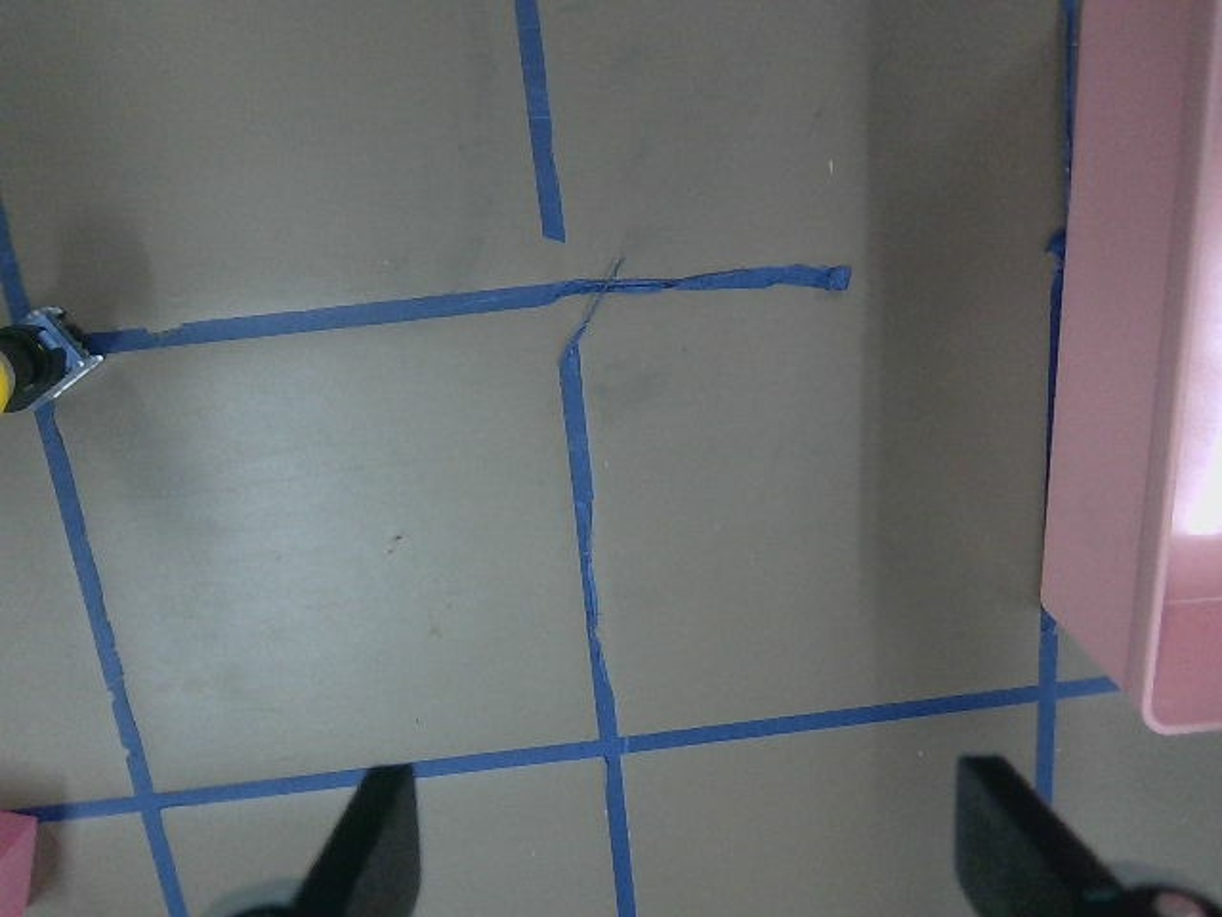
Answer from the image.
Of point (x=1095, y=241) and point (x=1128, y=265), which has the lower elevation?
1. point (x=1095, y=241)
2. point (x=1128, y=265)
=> 1
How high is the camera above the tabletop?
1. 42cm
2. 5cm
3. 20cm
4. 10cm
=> 1
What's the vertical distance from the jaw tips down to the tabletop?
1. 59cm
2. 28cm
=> 2
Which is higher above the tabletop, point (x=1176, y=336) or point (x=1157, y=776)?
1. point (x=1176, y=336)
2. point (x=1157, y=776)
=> 1
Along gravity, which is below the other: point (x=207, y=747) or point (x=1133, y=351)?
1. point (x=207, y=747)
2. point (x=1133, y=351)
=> 1
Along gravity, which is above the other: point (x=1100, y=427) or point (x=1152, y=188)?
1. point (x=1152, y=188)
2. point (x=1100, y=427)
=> 1
